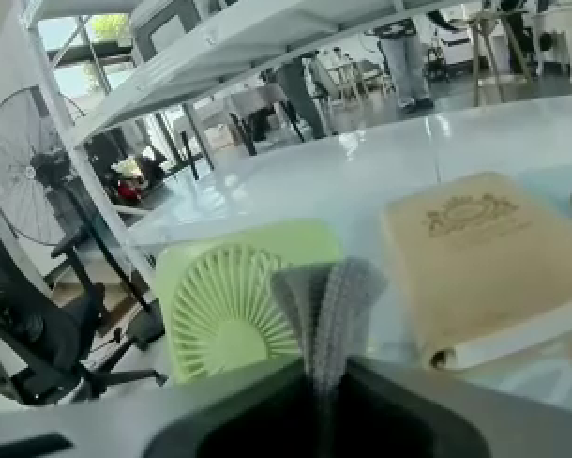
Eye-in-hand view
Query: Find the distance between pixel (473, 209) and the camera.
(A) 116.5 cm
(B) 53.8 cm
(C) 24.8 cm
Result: (C) 24.8 cm
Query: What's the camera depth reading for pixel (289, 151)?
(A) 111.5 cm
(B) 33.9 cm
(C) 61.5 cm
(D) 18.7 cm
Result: (A) 111.5 cm
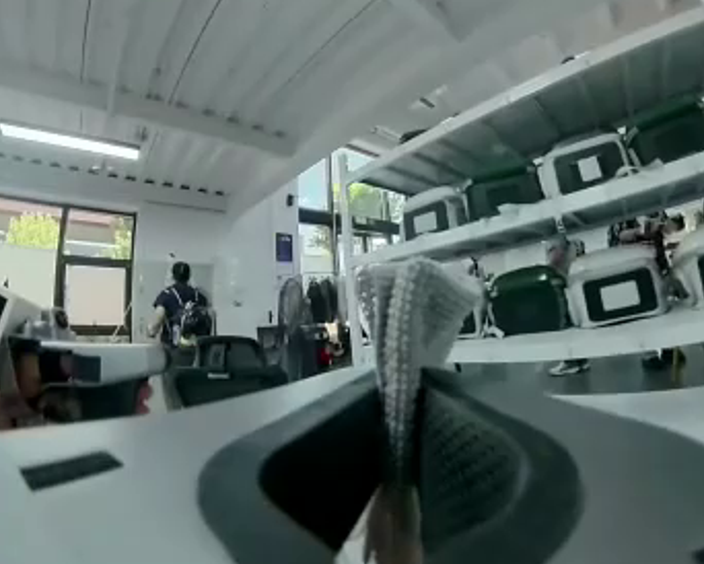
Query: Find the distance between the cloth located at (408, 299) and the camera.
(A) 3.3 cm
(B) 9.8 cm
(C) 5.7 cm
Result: (B) 9.8 cm
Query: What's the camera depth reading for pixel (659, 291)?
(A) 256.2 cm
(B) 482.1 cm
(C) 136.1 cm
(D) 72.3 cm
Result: (D) 72.3 cm
